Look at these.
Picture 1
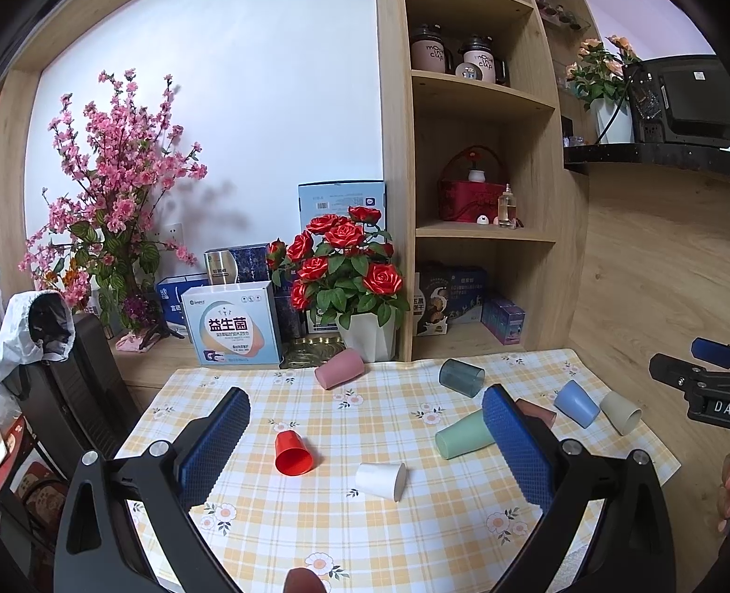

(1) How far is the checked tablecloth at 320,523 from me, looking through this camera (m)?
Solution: ~0.327 m
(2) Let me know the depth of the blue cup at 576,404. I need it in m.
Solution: ~0.464 m
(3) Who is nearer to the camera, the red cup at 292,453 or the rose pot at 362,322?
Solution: The red cup
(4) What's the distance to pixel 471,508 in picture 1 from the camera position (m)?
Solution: ~0.335 m
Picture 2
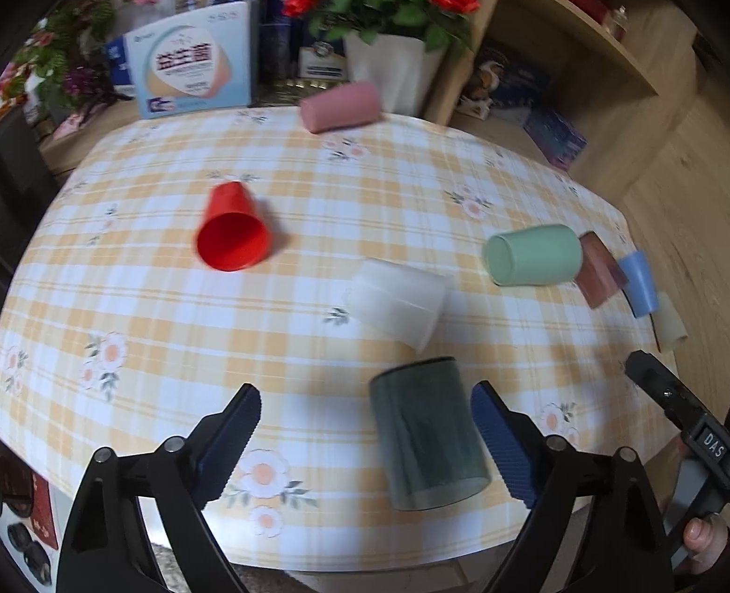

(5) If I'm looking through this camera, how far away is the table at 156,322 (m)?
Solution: ~0.205 m
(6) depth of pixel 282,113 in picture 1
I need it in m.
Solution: ~0.822 m
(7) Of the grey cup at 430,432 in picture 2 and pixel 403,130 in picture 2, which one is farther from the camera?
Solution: Pixel 403,130 in picture 2
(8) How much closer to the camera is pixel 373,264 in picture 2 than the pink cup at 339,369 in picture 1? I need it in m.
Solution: 0.440 m
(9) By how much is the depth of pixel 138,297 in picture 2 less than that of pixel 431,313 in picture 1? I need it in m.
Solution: 0.709 m
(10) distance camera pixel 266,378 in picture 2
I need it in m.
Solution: ~0.205 m
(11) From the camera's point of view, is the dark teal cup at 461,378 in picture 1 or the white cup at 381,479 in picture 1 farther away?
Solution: The dark teal cup
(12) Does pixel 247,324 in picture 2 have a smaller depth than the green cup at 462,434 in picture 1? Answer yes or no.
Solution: Yes
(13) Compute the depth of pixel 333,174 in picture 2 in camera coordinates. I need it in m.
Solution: ~0.329 m
